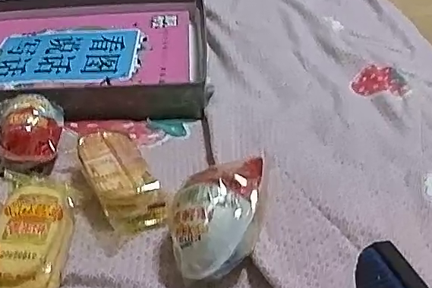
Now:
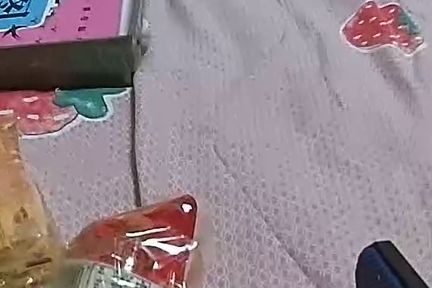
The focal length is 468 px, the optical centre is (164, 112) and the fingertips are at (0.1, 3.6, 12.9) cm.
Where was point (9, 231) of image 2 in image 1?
[139, 183]
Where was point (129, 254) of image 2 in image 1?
[226, 180]
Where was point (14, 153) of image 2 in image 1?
[133, 145]
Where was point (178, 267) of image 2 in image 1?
[254, 189]
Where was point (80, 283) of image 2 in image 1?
[197, 195]
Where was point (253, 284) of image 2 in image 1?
[296, 225]
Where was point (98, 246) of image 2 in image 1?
[205, 178]
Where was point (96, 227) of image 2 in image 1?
[200, 173]
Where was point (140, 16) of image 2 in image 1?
[203, 73]
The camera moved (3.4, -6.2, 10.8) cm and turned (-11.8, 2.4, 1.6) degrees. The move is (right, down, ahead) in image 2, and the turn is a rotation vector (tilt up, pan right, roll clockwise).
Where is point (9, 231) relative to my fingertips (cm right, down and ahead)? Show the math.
Match in image 1: (139, 183)
Lens distortion: large, but it has little effect on this depth
Corrected for the turn = (139, 183) rotated by (11.8, -2.4, -1.6) degrees = (120, 87)
Shift in y = 87 - 231 = -144 px
Pixels from centre = 87 - 112 = -25 px
Depth = (focal length * move down - pixels from centre * move ahead) / shift = (468 * (-6.2) - (-25) * 10.8) / (-144) = (-2901.6 - (-270)) / (-144) = -2631.6 / (-144) = 18.3 cm
Right of the camera: about -6.5 cm
Down from the camera: about 4.9 cm
From the fingertips = (right, down, depth) - fingertips = (-6.5, 4.9, 18.3) - (0.1, 3.6, 12.9) = (-6.6, 1.3, 5.4) cm
Is that point where the fingertips would close? no
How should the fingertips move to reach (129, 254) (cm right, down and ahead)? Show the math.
Match in image 1: (226, 180)
Lens distortion: small
Corrected for the turn = (226, 180) rotated by (11.8, -2.4, -1.6) degrees = (206, 82)
Shift in y = 82 - 254 = -172 px
Pixels from centre = 82 - 112 = -30 px
Depth = (focal length * move down - pixels from centre * move ahead) / shift = (468 * (-6.2) - (-30) * 10.8) / (-172) = (-2901.6 - (-324)) / (-172) = -2577.6 / (-172) = 15.0 cm
Right of the camera: about -1.2 cm
Down from the camera: about 4.7 cm
From the fingertips = (right, down, depth) - fingertips = (-1.2, 4.7, 15.0) - (0.1, 3.6, 12.9) = (-1.3, 1.1, 2.1) cm
Is that point where the fingertips would close? no
